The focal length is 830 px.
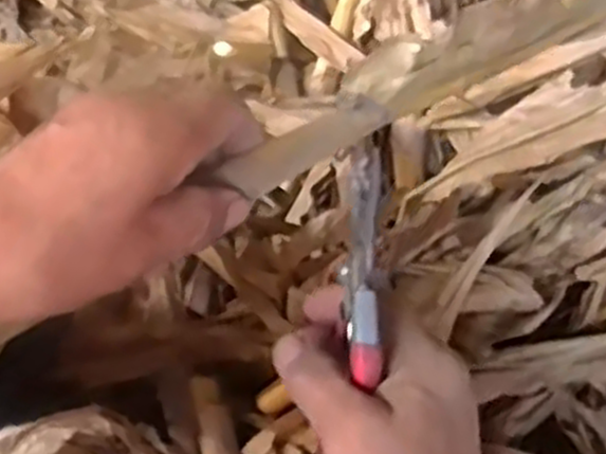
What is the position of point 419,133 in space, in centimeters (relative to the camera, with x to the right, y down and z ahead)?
(10.2, -8.3, 73.5)

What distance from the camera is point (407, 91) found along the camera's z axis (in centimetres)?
38.5

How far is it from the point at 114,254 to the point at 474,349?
465 mm

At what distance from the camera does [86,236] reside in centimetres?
29.8

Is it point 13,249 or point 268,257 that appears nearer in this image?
point 13,249

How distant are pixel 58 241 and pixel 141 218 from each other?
0.113 feet

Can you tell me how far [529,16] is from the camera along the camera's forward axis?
0.393 m

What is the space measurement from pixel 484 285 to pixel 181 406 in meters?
0.293

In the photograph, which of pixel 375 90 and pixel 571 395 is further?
pixel 571 395

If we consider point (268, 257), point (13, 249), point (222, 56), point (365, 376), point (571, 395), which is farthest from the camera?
point (222, 56)

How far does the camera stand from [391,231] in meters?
0.679

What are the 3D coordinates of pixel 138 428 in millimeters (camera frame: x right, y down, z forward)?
(-143, 172, 724)

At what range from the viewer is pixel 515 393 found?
751mm

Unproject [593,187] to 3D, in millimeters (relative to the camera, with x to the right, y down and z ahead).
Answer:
(220, -31, 648)

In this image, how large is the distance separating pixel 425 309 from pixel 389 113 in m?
0.322

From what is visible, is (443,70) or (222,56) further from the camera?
(222,56)

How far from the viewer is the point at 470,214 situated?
0.719 meters

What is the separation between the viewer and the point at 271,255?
66.4 cm

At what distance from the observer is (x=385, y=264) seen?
26.80 inches

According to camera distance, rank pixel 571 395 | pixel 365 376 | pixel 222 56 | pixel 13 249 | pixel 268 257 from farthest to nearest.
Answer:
pixel 222 56 > pixel 571 395 > pixel 268 257 > pixel 365 376 > pixel 13 249

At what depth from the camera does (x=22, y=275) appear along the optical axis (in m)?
0.287

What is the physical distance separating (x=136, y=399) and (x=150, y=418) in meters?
0.021

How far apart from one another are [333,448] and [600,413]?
453 millimetres
